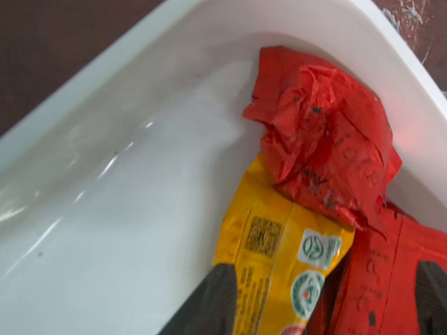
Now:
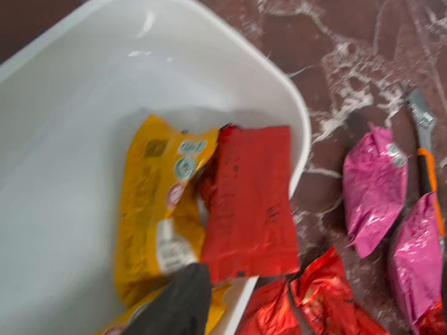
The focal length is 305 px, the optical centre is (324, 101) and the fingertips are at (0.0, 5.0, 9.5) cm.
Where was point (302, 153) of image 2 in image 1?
out of view
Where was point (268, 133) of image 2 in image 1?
[436, 242]
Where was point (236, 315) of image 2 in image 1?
out of view
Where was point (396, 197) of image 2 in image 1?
out of view
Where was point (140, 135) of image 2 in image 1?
[243, 198]
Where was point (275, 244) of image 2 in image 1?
out of view
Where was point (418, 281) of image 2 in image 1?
out of view
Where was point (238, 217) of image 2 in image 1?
out of view
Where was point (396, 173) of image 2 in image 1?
out of view
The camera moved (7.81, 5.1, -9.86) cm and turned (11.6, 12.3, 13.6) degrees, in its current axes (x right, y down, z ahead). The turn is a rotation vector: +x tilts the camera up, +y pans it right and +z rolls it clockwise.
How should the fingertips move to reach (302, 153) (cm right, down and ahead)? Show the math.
In image 1: out of view, so can't triangulate
Depth by eye ~ 22.9 cm
Right of the camera ~ -1.7 cm
Down from the camera ~ 3.6 cm
From the fingertips = (right, down, depth) - fingertips = (-1.7, 3.6, 22.9) - (0.0, 5.0, 9.5) = (-1.7, -1.4, 13.4) cm
Would closing now pinch that exact spot? no
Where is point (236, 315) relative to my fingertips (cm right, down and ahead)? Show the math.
In image 1: out of view, so can't triangulate
Depth by eye ~ 17.1 cm
Right of the camera ~ -5.0 cm
Down from the camera ~ 11.2 cm
From the fingertips = (right, down, depth) - fingertips = (-5.0, 11.2, 17.1) - (0.0, 5.0, 9.5) = (-5.0, 6.2, 7.6) cm
Would closing now pinch that exact spot? no
